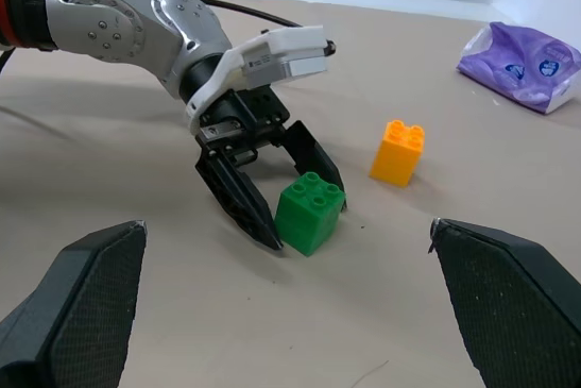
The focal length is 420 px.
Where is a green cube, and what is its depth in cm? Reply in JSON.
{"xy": [310, 205], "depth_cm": 25.0}
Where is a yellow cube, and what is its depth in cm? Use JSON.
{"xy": [395, 163], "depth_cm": 32.2}
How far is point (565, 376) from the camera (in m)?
0.061
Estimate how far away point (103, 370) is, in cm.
7.3
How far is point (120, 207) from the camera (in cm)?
28.1
